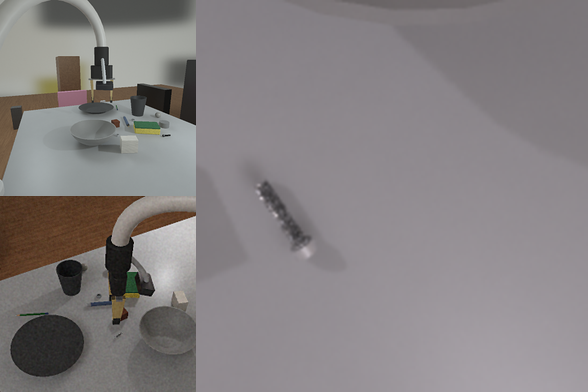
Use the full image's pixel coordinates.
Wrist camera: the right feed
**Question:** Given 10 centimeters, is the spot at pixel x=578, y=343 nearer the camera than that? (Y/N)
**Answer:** N.

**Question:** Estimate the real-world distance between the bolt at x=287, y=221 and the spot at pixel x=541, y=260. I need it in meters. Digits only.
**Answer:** 0.085

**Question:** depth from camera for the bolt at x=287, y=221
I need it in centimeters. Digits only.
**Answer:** 18.7

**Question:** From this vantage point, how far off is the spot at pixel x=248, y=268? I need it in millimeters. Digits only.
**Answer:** 195

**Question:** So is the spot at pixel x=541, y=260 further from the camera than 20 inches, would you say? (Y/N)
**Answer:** N.

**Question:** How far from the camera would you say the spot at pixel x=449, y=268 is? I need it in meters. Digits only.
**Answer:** 0.213

